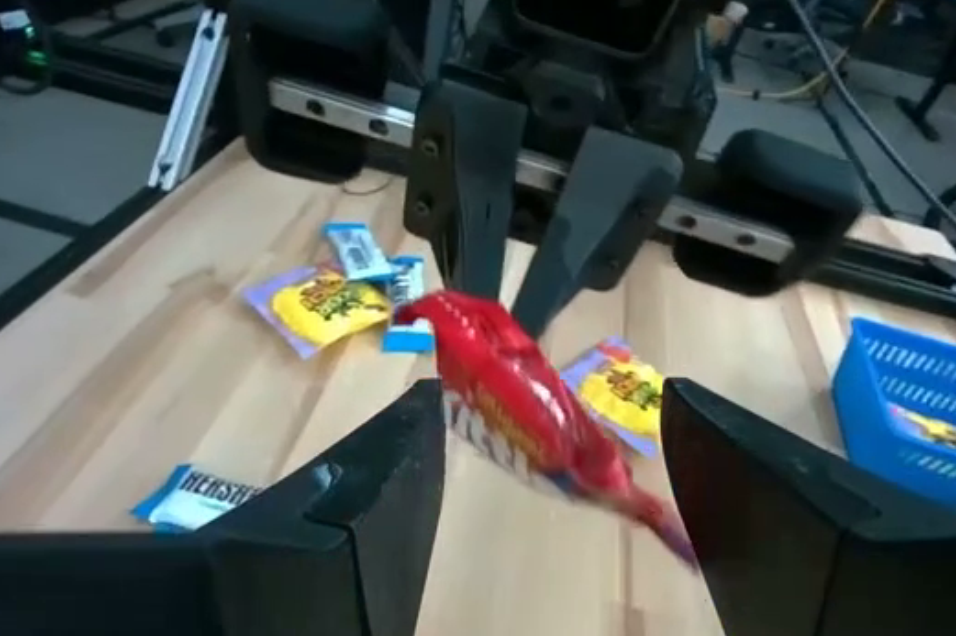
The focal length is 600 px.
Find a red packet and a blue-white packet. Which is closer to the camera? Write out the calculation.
Red packet: at (512, 411), depth ~ 10.3 cm
Blue-white packet: at (195, 497), depth ~ 28.2 cm
Comparison: 10.3 < 28.2
Answer: red packet
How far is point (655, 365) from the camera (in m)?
0.433
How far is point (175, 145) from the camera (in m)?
0.482
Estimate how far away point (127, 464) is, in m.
0.298
